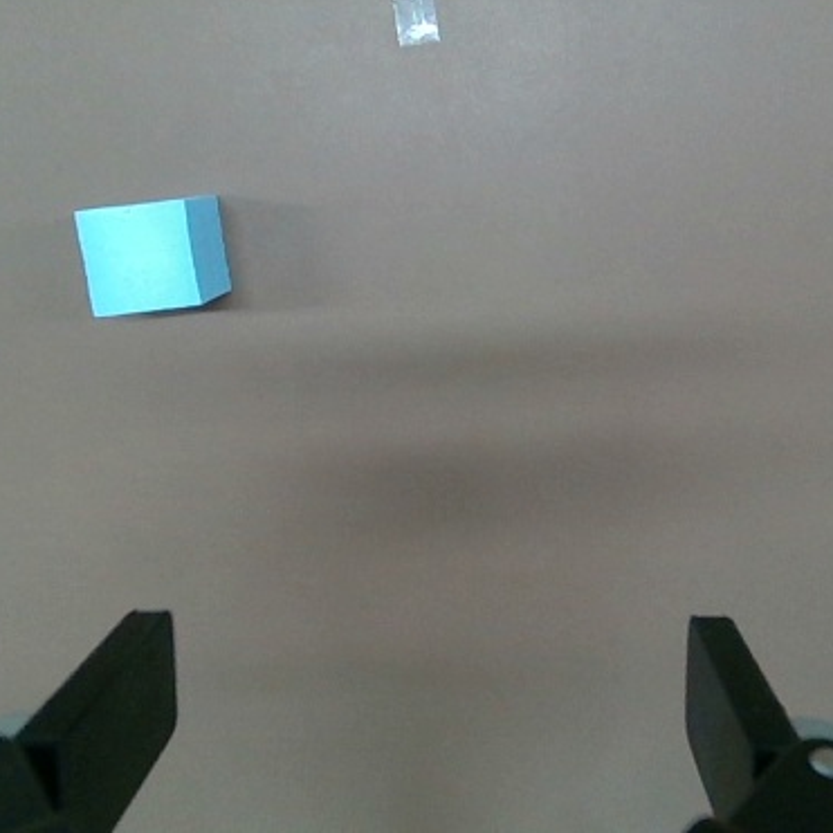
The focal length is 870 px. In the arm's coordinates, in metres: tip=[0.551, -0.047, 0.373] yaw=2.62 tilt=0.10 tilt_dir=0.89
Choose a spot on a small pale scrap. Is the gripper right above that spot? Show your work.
Small pale scrap: at (416, 14)
Going straight down, the gripper lands at: (482, 291)
Offset right in the picture ≈ -0.035 m
Offset up in the picture ≈ 0.165 m
Picture right, in the arm's axes = (cos(yaw), sin(yaw)) = (cos(2.62), sin(2.62)) = (-0.867, 0.498)
Picture up, in the arm's axes = (-sin(yaw), cos(yaw)) = (-0.498, -0.867)
Move = offset right · picture right + offset up · picture up = -0.035 · (-0.867, 0.498) + 0.165 · (-0.498, -0.867) = (-0.052, -0.160) m
Target = tip + move = (0.551, -0.047) + (-0.052, -0.160) = (0.499, -0.207) m
Length of the move = √((-0.052)² + (-0.160)²) = 0.168 m
Lined up (within 0.02 m)? 0.168 ≥ 0.02, so no
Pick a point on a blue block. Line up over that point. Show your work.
Blue block: at (156, 254)
Going straight down, the gripper lands at: (482, 291)
Offset right in the picture ≈ -0.176 m
Offset up in the picture ≈ 0.034 m
Picture right, in the arm's axes = (cos(yaw), sin(yaw)) = (cos(2.62), sin(2.62)) = (-0.867, 0.498)
Picture up, in the arm's axes = (-sin(yaw), cos(yaw)) = (-0.498, -0.867)
Move = offset right · picture right + offset up · picture up = -0.176 · (-0.867, 0.498) + 0.034 · (-0.498, -0.867) = (0.136, -0.117) m
Target = tip + move = (0.551, -0.047) + (0.136, -0.117) = (0.687, -0.164) m
Length of the move = √(0.136² + (-0.117)²) = 0.179 m
Already lined up (within 0.02 m)? 0.179 ≥ 0.02, so no
